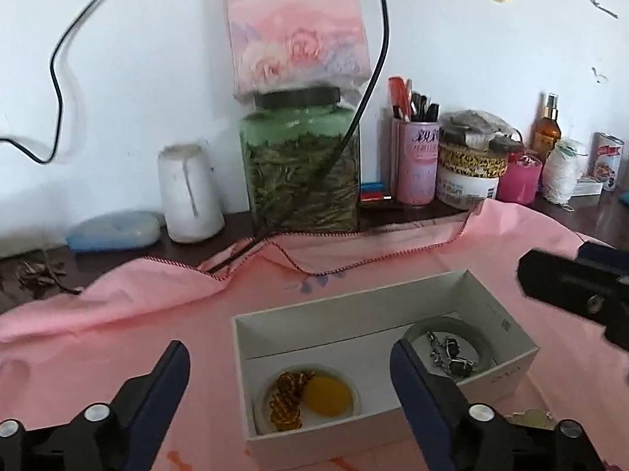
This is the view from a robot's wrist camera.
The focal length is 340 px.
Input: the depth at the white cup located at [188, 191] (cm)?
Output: About 37.5 centimetres.
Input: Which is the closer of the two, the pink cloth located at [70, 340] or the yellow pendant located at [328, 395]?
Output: That's the yellow pendant.
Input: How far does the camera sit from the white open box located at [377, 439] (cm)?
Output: About 17.0 centimetres from the camera.
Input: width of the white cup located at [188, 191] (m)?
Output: Just about 0.069 metres.
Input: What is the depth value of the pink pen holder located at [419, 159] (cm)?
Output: The depth is 40.2 centimetres.
